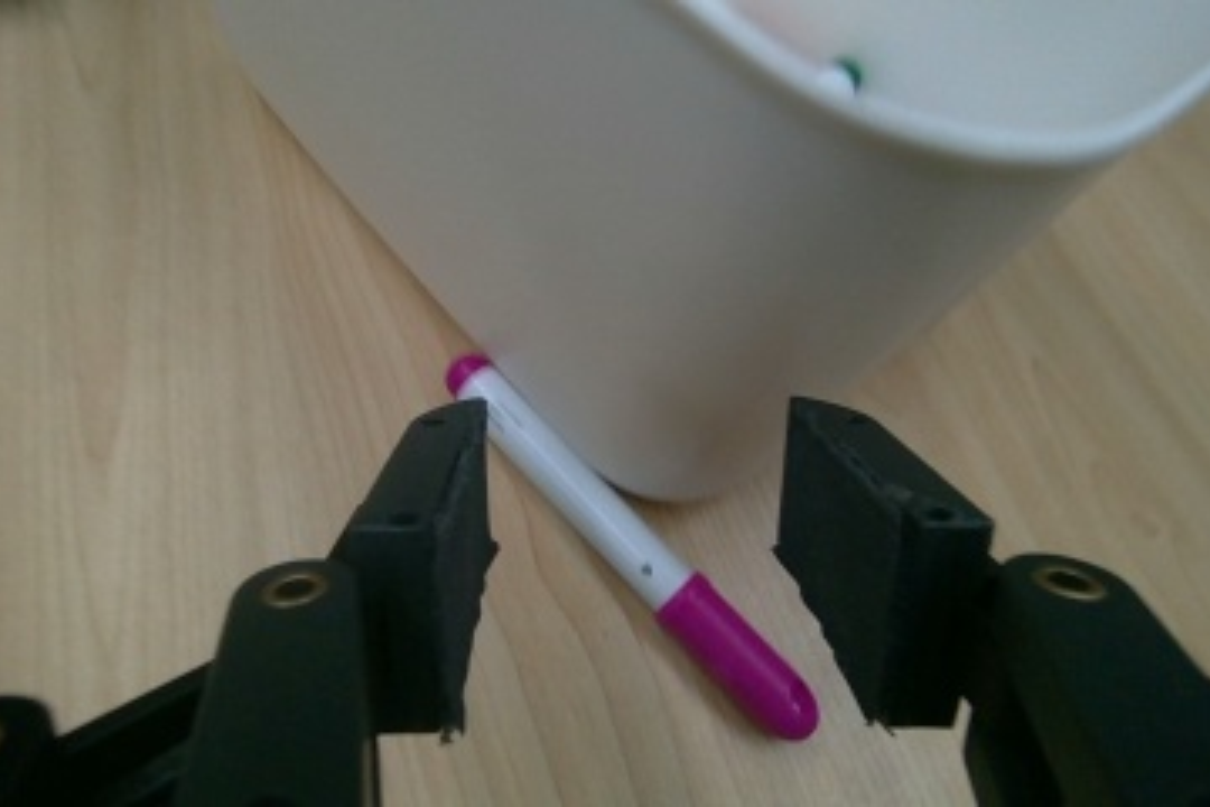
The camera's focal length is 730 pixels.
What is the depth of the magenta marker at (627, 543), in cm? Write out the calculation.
Actual span: about 13.5 cm
Endpoints: (454, 362), (809, 734)
Span in the image = sqrt((809 - 454)^2 + (734 - 362)^2) = 514 px
Distance from the camera = focal length * actual span / span in the image = 730 * 13.5 / 514 = 19.2 cm
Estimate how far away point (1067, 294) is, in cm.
27.1
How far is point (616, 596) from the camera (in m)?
0.199
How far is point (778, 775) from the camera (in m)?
0.185
